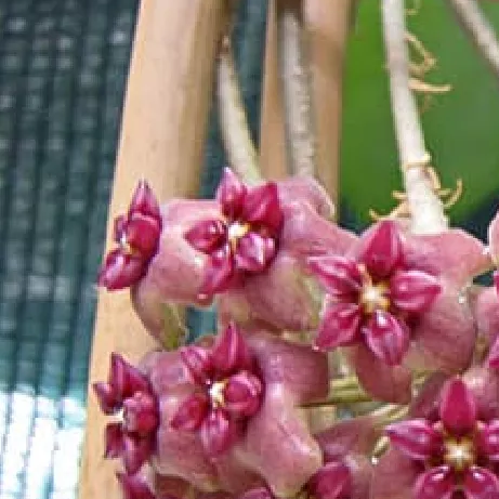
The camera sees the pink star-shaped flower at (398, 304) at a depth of 22.2 cm.
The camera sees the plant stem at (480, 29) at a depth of 30.9 cm.
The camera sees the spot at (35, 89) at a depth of 41.9 cm.
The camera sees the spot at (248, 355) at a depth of 22.9 cm.
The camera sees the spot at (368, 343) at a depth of 22.2 cm.
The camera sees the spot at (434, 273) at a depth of 22.6 cm.
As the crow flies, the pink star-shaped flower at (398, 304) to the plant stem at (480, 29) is 9.7 cm.
